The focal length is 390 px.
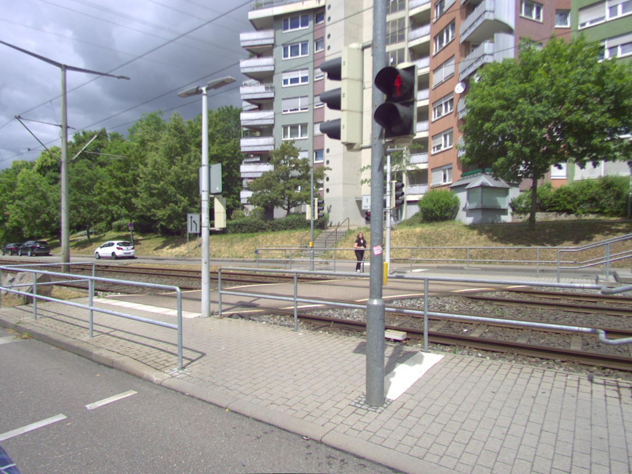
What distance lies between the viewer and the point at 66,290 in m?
10.4

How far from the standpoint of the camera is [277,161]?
35.4 m

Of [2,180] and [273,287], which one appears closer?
[273,287]

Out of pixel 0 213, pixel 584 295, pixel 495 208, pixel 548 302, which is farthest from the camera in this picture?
pixel 0 213

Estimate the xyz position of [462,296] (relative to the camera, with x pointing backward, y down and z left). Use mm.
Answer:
(-9210, 1313, -3302)

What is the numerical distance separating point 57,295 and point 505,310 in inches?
405

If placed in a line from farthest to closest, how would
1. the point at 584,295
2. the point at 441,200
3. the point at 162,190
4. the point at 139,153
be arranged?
1. the point at 139,153
2. the point at 162,190
3. the point at 441,200
4. the point at 584,295

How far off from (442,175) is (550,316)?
90.8 feet

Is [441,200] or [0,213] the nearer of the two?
[441,200]

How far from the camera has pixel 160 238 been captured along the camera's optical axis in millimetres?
38143

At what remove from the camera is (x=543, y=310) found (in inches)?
315

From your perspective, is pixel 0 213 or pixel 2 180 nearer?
pixel 0 213

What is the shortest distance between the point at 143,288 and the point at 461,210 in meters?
23.0

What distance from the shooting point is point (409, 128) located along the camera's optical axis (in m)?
3.17

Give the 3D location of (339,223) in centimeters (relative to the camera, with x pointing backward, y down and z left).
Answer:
(-3866, -126, -219)

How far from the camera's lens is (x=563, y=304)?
8.24m

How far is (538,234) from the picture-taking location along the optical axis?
775 inches

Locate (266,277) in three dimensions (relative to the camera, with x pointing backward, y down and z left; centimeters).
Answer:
(-1460, 146, 187)

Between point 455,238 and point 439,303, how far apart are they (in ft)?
45.3

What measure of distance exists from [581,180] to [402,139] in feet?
87.2

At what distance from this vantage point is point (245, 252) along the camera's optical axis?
2738cm

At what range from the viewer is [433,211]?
1148 inches

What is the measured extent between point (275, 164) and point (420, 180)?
14.3 meters
